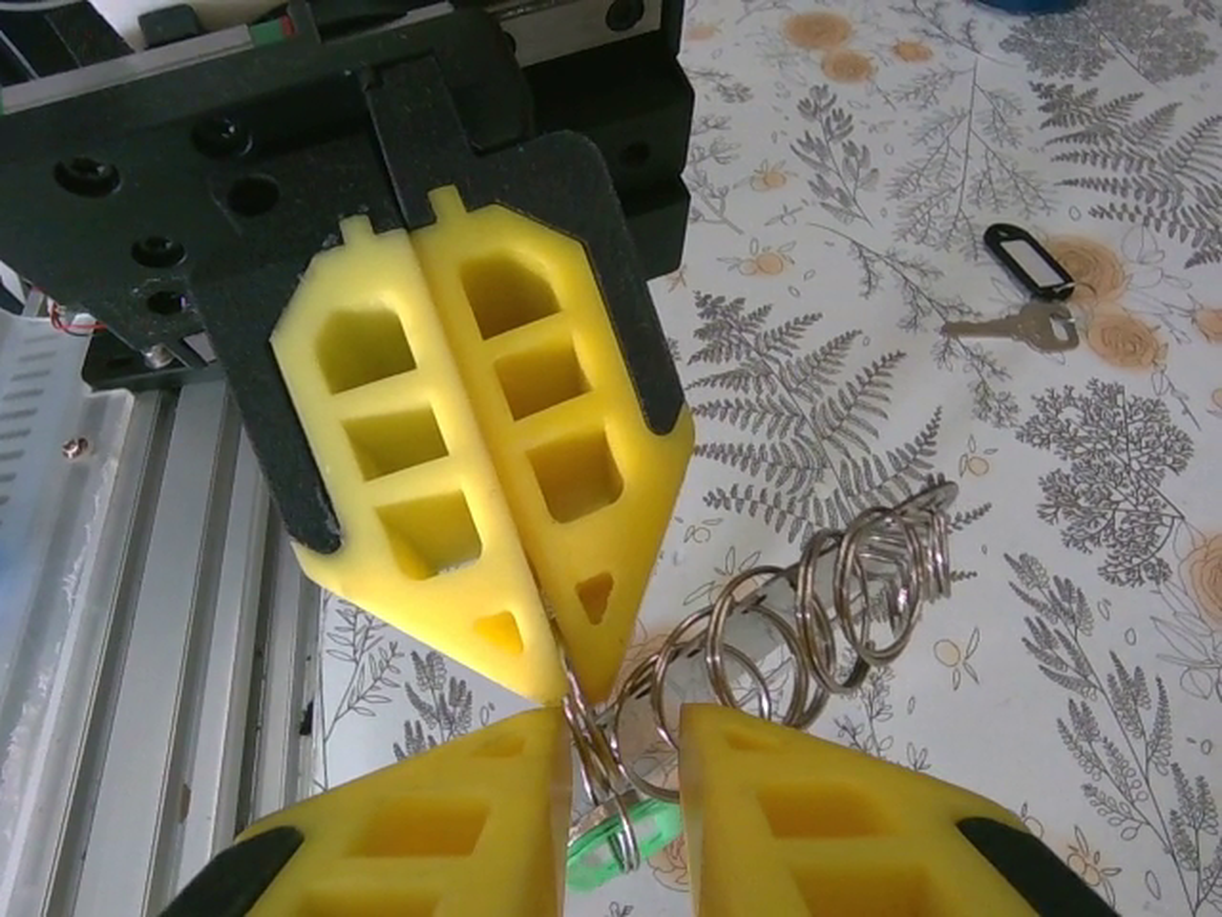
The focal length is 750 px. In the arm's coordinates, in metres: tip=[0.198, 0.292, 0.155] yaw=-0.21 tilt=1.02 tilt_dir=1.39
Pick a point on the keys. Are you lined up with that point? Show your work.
Keys: pixel (1012, 331)
Where the gripper would land if it went straight down: (647, 857)
Offset right in the picture ≈ 0.157 m
Offset up in the picture ≈ 0.185 m
Picture right, in the arm's axes = (cos(yaw), sin(yaw)) = (cos(-0.21), sin(-0.21)) = (0.978, -0.208)
Picture up, in the arm's axes = (-sin(yaw), cos(yaw)) = (0.208, 0.978)
Move = offset right · picture right + offset up · picture up = 0.157 · (0.978, -0.208) + 0.185 · (0.208, 0.978) = (0.192, 0.148) m
New position = tip + move = (0.198, 0.292) + (0.192, 0.148) = (0.390, 0.440) m
Length of the move = √(0.192² + 0.148²) = 0.242 m
Lined up (within 0.02 m)? 0.242 ≥ 0.02, so no
